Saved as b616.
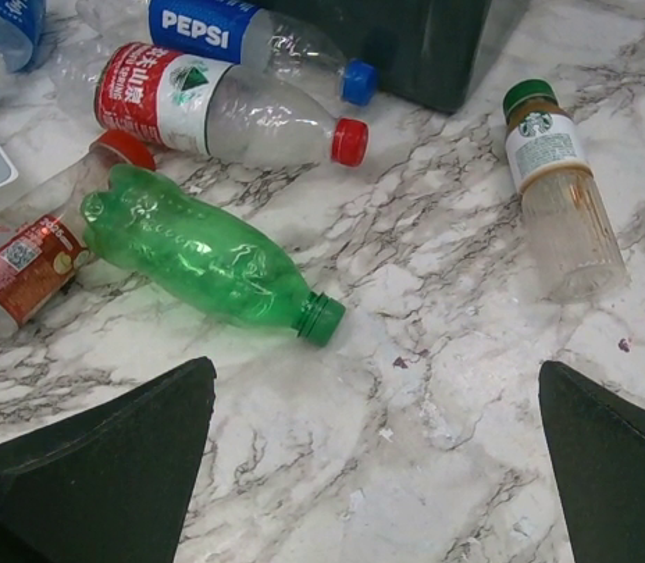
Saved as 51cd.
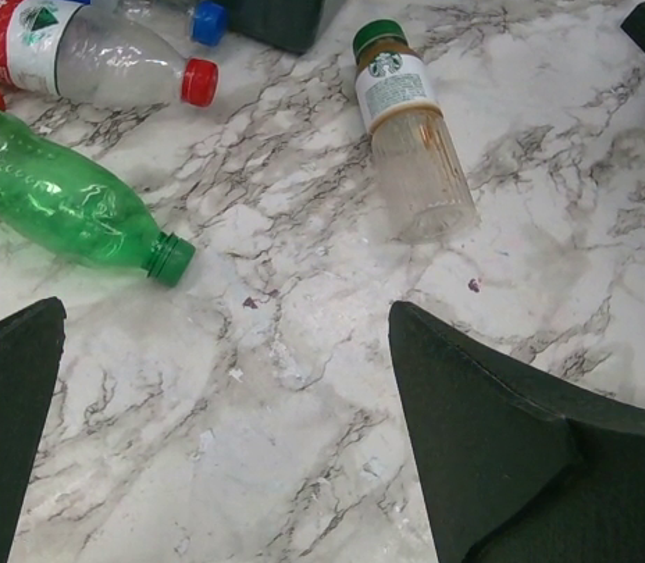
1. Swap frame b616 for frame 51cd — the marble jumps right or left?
left
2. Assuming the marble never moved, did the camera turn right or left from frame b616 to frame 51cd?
right
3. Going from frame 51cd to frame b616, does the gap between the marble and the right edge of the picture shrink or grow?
shrink
